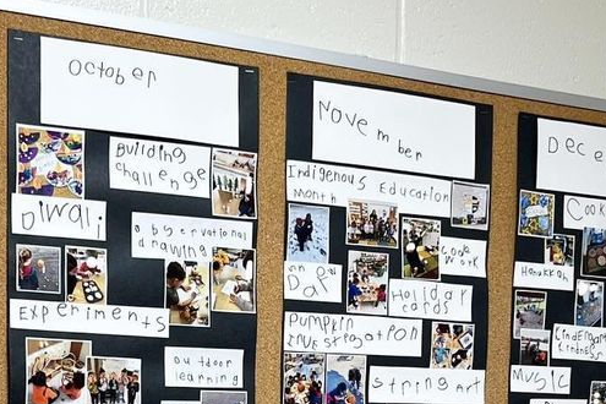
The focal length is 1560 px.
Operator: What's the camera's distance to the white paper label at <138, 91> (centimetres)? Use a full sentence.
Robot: The white paper label at <138, 91> lies at roughly 215 centimetres from the camera.
